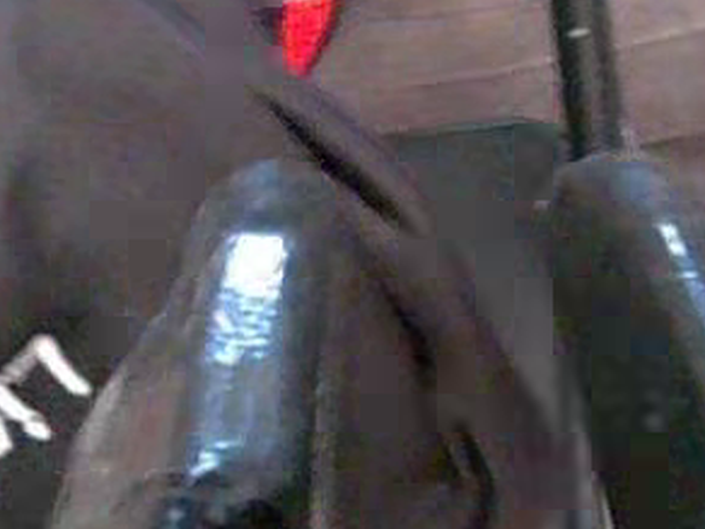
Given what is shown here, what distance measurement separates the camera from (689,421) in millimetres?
65

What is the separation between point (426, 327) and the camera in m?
0.13

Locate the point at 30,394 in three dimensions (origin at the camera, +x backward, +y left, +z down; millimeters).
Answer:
(-139, 45, 18)

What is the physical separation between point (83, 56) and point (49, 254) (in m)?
0.03

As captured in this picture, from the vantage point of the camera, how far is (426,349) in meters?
0.13

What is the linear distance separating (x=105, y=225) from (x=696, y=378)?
91mm

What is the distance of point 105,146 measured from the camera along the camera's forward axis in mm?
134

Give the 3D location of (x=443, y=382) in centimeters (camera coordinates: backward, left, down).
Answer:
(-13.4, -1.2, 1.6)

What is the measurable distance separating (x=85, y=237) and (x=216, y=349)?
0.245ft

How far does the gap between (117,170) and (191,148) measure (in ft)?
0.04

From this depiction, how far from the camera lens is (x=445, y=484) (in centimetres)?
14.4

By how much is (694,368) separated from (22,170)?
0.324ft

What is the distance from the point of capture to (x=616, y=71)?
32.4 cm

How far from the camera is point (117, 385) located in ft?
0.23

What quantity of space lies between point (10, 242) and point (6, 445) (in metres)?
0.03

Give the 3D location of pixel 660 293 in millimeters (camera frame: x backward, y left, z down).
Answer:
(-71, -22, 2)

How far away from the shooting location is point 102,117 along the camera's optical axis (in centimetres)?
13.4

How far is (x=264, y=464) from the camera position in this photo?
60mm
